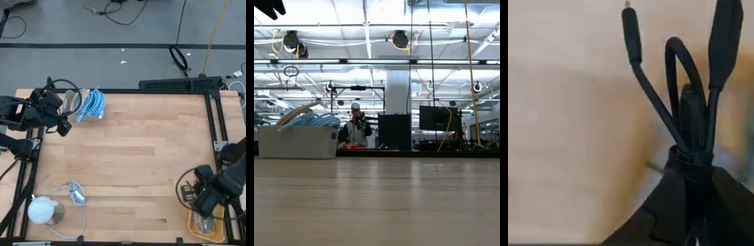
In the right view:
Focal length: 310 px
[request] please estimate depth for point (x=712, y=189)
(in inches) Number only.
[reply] 3.3
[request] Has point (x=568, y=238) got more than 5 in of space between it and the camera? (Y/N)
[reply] Y
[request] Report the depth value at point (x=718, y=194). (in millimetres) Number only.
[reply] 79
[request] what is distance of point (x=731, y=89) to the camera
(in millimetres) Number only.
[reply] 218
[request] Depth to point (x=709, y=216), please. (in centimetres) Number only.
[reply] 8.5
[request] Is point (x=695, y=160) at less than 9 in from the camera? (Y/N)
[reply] Y
